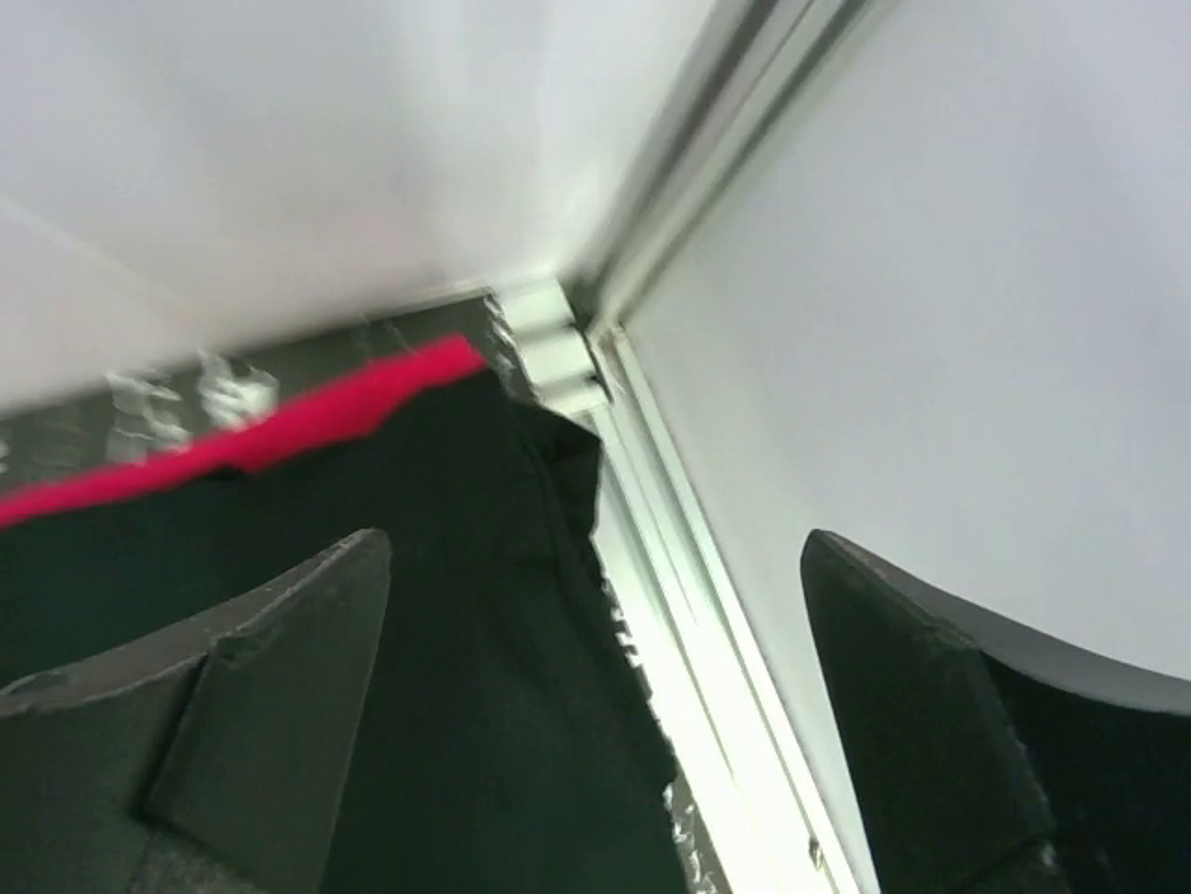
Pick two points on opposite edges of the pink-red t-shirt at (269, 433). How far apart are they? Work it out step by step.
True size ≈ 16.7 cm
Opposite edges: (52, 513), (480, 357)
Size in pixels = √((480 - 52)² + (513 - 357)²) = 456 px
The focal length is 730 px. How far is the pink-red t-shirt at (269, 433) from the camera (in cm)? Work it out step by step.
Depth = focal length × true size / size in pixels = 730 × 16.7 / 456 = 26.7 cm
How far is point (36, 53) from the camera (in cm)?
14.8
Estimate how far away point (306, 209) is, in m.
0.234
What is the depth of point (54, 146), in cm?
17.2
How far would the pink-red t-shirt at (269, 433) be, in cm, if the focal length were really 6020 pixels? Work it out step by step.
Depth = focal length × true size / size in pixels = 6020 × 16.7 / 456 = 220.5 cm
